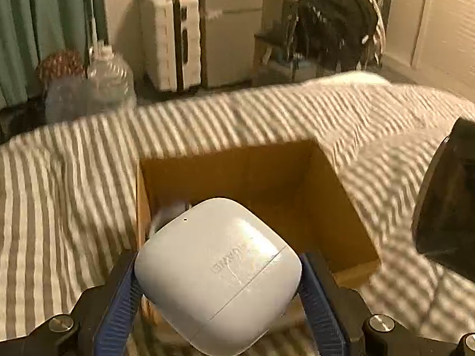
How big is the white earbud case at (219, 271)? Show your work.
Actual size: about 4.5 cm
Edge pixels: (168, 323), (267, 225)
Size in the image = sqrt((267 - 168)^2 + (323 - 225)^2) = 139 px
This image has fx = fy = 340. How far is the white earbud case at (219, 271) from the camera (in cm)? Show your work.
Depth = focal length * actual size / size in the image = 340 * 4.5 / 139 = 11.0 cm
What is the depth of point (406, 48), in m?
2.484
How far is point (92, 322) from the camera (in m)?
0.076
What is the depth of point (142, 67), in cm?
223.9
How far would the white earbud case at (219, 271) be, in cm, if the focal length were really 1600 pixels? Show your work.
Depth = focal length * actual size / size in the image = 1600 * 4.5 / 139 = 51.8 cm
